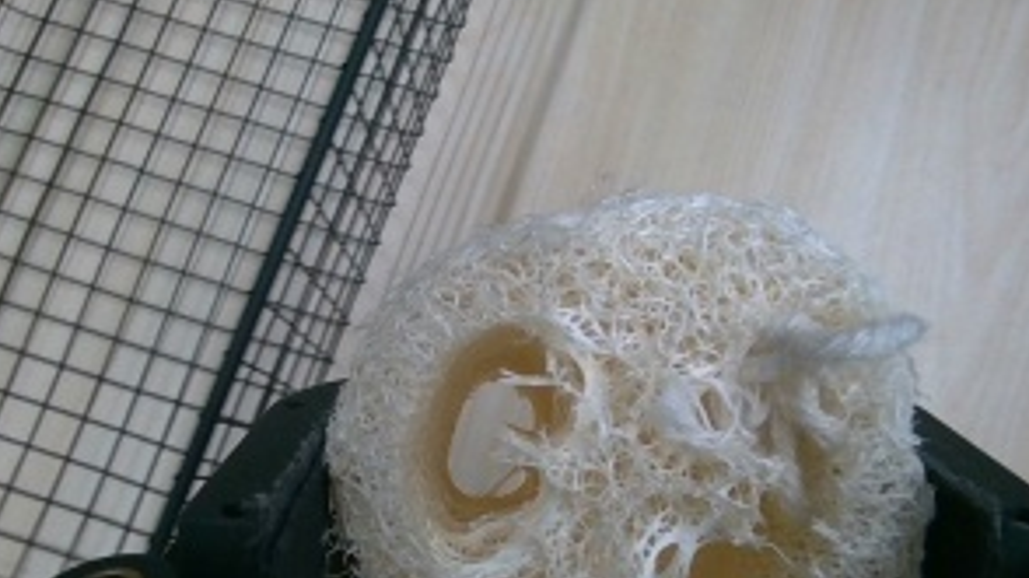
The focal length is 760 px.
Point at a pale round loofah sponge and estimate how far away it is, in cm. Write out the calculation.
Position in the image: (628, 481)
Endpoints: (336, 500), (923, 464)
Size in the image = sqrt((923 - 336)**2 + (500 - 464)**2) = 588 px
Real size ~ 6.0 cm
Distance from the camera = focal length * real size / size in the image = 760 * 6.0 / 588 = 7.8 cm
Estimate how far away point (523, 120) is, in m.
0.245
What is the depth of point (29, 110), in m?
0.243
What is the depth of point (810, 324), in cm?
7.3
